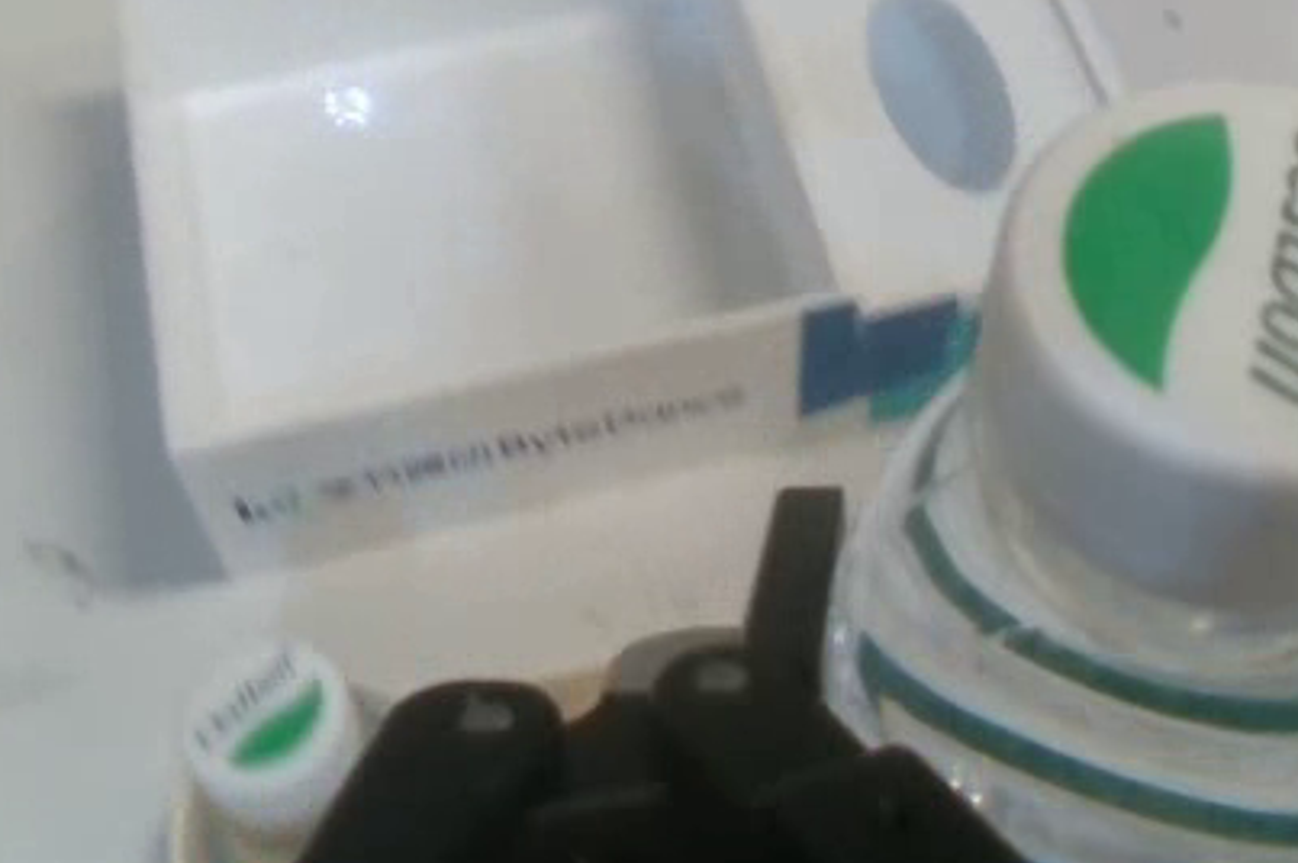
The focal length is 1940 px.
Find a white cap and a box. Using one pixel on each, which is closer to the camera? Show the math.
White cap: pixel (268, 739), depth ≈ 37.0 cm
Box: pixel (571, 178), depth ≈ 68.1 cm
Comparison: 37.0 < 68.1
Closer: white cap
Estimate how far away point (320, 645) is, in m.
0.580
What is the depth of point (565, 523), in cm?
60.5
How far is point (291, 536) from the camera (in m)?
0.581
